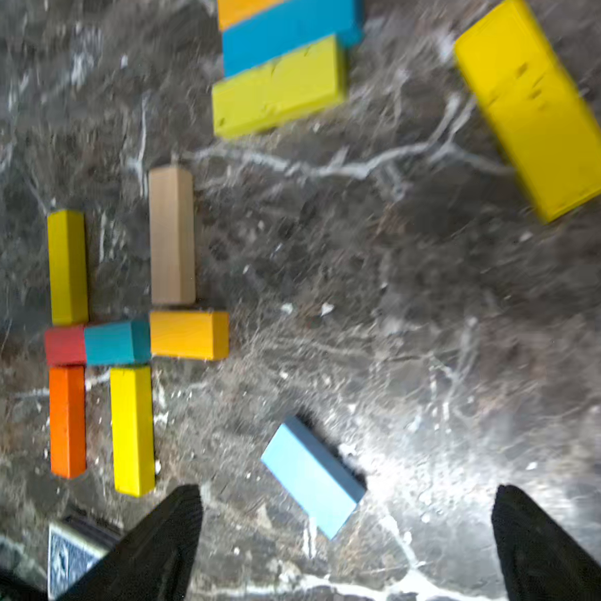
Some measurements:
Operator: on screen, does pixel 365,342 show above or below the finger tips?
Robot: above
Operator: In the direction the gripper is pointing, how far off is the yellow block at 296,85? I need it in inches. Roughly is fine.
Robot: ~7 inches
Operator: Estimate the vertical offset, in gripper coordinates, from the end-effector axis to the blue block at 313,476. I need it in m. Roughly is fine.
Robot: down by 0.08 metres
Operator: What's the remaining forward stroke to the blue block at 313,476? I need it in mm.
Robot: ~73 millimetres
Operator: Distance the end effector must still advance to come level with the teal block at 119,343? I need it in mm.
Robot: ~160 millimetres
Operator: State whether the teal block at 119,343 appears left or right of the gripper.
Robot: left
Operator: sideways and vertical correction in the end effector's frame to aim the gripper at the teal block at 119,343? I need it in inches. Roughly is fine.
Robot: left by 7 inches, then down by 2 inches
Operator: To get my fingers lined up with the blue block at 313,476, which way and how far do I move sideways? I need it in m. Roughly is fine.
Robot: left by 0.02 metres
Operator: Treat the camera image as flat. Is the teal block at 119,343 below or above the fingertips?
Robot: above
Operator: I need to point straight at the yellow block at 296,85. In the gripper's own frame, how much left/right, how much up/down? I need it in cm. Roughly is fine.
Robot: left by 3 centimetres, then up by 10 centimetres
